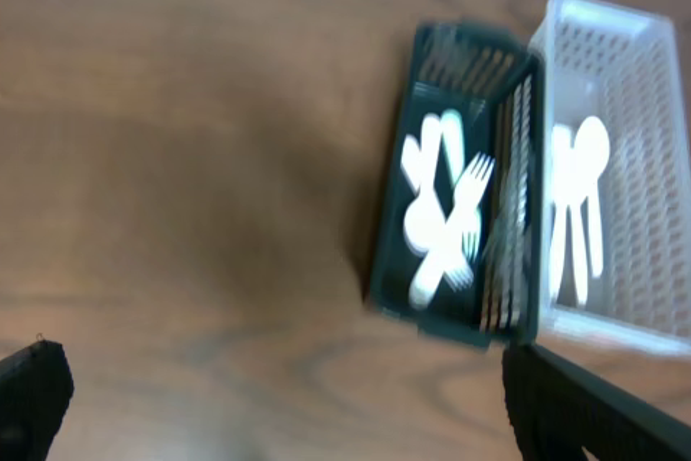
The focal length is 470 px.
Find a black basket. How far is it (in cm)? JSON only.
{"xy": [474, 69], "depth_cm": 48.1}
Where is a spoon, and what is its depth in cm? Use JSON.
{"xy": [592, 143], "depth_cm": 49.0}
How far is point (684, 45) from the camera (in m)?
0.581
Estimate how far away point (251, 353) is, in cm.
40.5
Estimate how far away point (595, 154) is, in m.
0.487
